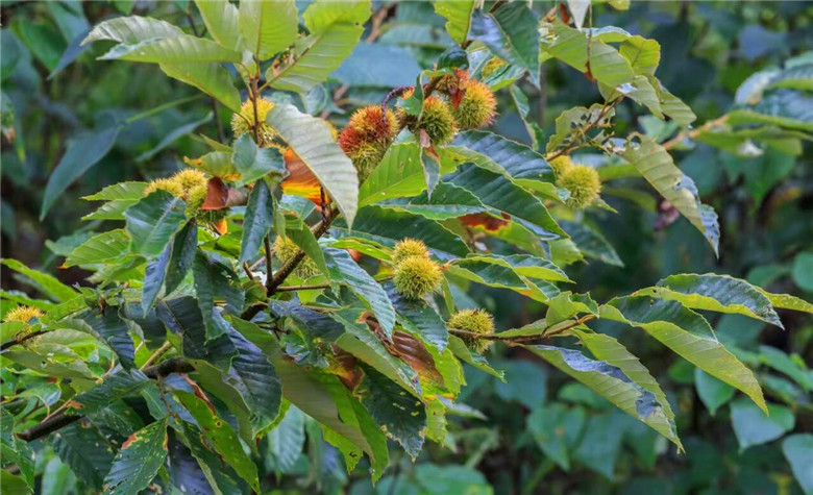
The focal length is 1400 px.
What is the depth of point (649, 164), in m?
1.348
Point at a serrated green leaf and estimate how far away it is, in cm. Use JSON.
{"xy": [684, 338], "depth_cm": 111.2}
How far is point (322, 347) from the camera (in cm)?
112.0
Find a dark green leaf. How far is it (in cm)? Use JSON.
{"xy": [400, 228], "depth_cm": 118.4}
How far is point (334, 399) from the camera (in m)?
1.182
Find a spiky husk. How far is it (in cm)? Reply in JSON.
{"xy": [368, 138], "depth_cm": 112.7}
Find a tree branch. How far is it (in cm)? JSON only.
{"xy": [73, 418], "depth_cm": 125.6}
